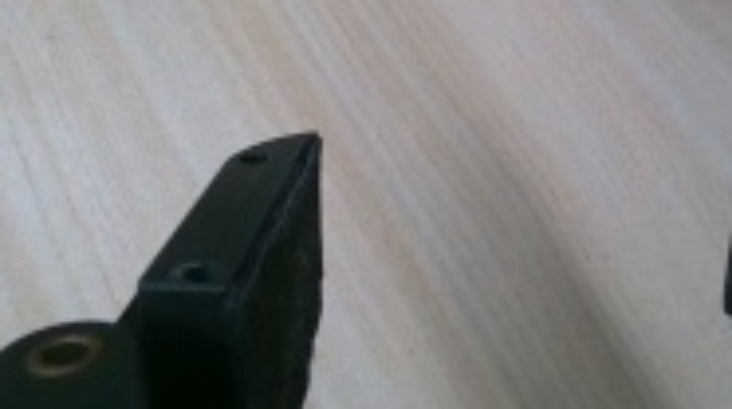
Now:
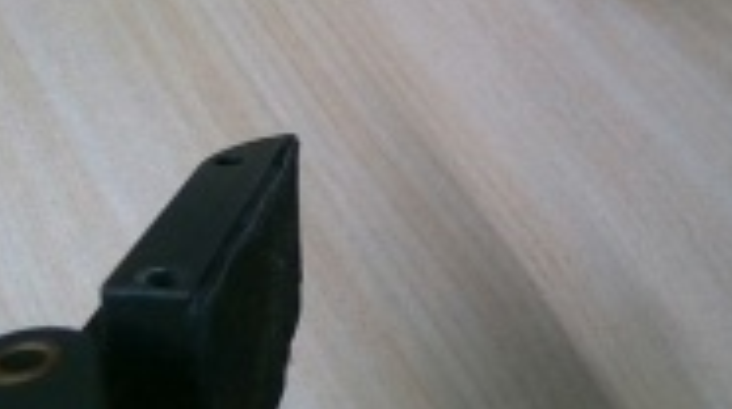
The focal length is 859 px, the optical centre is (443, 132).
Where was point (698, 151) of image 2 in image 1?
[689, 105]
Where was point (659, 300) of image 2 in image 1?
[645, 234]
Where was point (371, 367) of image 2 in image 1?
[393, 280]
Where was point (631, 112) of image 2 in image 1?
[632, 67]
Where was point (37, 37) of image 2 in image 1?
out of view
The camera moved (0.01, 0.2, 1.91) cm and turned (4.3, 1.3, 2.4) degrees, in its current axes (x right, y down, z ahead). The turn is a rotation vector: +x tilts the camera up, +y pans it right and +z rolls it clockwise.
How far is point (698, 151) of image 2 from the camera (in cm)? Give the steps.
Same point in image 1: (689, 105)
Lens distortion: small
Without the rotation = (689, 105) rotated by (-4.3, -1.3, -2.4) degrees = (668, 160)
Parallax in x = 668 - 698 = -30 px
Pixels from centre = 668 - 443 = 225 px
Depth = (focal length × move right - pixels from centre × move ahead) / parallax = (859 × 0.01 - 225 × 1.91) / (-30) = (8.59 - 429.75) / (-30) = -421.16 / (-30) = 14.0 cm
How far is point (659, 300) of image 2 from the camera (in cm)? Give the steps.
Same point in image 1: (645, 234)
Lens distortion: small
Without the rotation = (645, 234) rotated by (-4.3, -1.3, -2.4) degrees = (632, 291)
Parallax in x = 632 - 659 = -27 px
Pixels from centre = 632 - 443 = 189 px
Depth = (focal length × move right - pixels from centre × move ahead) / parallax = (859 × 0.01 - 189 × 1.91) / (-27) = (8.59 - 360.99) / (-27) = -352.4 / (-27) = 13.1 cm
